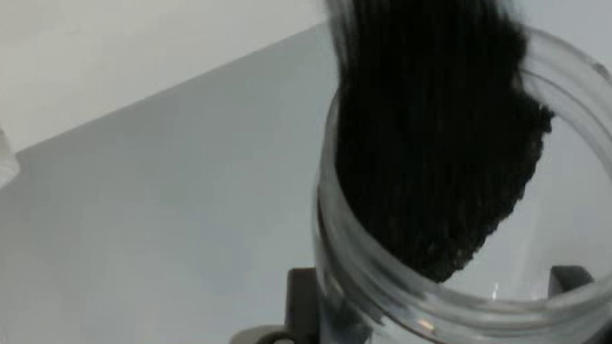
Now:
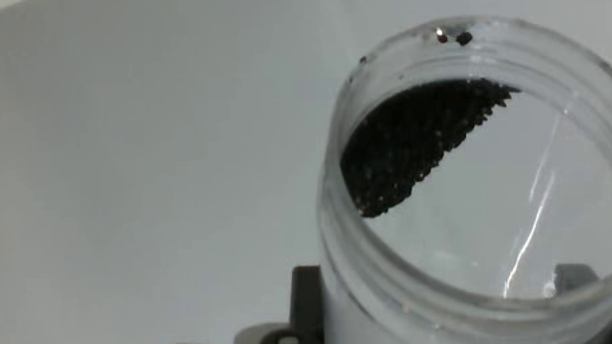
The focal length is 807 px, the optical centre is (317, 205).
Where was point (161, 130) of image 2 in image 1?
[286, 207]
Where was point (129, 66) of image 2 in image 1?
[256, 147]
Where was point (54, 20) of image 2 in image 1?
[188, 107]
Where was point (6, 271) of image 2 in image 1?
out of view
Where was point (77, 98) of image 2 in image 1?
[207, 179]
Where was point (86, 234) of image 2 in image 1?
[215, 310]
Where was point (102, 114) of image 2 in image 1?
[231, 193]
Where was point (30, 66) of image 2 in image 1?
[165, 150]
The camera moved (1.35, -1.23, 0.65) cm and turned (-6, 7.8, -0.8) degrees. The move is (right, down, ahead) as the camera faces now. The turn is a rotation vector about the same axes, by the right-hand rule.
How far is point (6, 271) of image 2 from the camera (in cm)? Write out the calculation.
In image 1: out of view, so can't triangulate
Depth by eye ~ 96.8 cm
